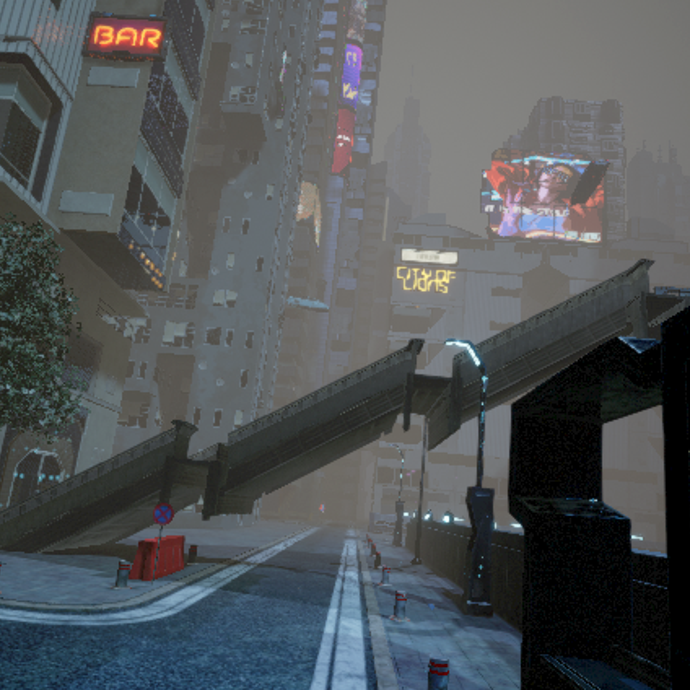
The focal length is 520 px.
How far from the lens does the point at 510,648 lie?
9.03 metres

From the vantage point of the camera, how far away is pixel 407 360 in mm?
15921

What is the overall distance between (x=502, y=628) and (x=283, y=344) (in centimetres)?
5830

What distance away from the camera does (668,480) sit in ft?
9.39

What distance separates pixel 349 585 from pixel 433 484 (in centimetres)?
6558

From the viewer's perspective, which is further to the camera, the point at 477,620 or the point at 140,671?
the point at 477,620

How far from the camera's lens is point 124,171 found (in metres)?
22.2

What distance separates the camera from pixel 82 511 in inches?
573

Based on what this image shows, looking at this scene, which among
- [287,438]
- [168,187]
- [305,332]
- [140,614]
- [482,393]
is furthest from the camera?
[305,332]

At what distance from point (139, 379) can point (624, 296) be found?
31.7m

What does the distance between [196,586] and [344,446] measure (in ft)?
23.9

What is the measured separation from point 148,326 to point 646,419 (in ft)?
245

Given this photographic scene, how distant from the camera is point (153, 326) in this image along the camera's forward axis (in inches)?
1521

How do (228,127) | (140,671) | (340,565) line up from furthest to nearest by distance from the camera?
(228,127) → (340,565) → (140,671)

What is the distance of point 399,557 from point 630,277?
1710 centimetres

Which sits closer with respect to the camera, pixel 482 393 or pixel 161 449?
pixel 482 393

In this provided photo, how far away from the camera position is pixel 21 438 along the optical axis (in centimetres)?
2013

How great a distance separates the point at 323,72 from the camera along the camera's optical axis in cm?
7966

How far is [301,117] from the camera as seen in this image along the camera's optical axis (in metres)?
51.2

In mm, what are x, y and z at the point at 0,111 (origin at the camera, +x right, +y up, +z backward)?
(-12831, 8544, -20201)

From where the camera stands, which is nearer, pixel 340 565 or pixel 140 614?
pixel 140 614

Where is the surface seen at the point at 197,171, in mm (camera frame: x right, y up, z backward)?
(-11690, 13404, -42687)

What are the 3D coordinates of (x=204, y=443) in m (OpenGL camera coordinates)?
(-9.92, -7.07, -35.88)
